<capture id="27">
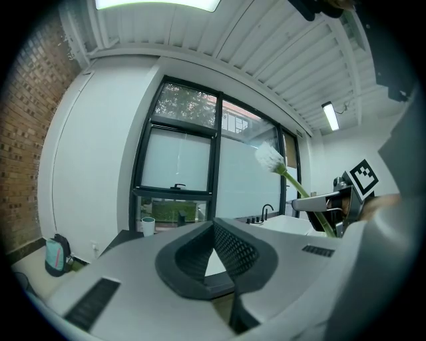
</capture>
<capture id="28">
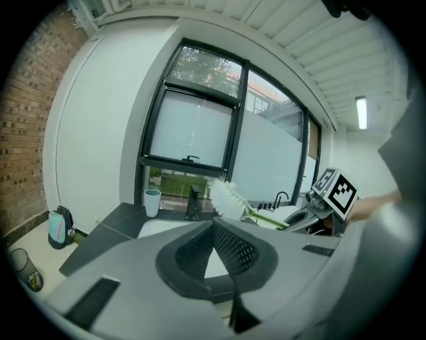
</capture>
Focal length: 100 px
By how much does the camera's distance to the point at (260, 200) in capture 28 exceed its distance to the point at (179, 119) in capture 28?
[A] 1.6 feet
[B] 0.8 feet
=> [A] 1.6 feet
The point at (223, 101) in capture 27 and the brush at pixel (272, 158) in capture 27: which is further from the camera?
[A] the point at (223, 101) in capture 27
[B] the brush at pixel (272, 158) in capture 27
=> [A] the point at (223, 101) in capture 27
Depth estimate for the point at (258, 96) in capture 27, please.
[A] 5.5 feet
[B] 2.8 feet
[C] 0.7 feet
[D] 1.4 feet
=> [A] 5.5 feet
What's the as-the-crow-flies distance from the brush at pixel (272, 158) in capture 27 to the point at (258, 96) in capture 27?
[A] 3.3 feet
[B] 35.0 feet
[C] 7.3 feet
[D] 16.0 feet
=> [C] 7.3 feet
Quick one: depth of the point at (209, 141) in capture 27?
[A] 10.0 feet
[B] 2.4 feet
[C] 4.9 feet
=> [C] 4.9 feet
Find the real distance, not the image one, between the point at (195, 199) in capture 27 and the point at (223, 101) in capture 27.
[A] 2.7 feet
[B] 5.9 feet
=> [B] 5.9 feet
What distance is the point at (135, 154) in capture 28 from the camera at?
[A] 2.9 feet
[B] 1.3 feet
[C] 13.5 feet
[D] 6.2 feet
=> [A] 2.9 feet
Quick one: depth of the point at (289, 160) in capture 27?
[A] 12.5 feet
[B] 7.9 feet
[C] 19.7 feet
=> [B] 7.9 feet
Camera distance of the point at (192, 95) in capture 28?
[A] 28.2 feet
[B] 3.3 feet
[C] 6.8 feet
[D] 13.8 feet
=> [B] 3.3 feet
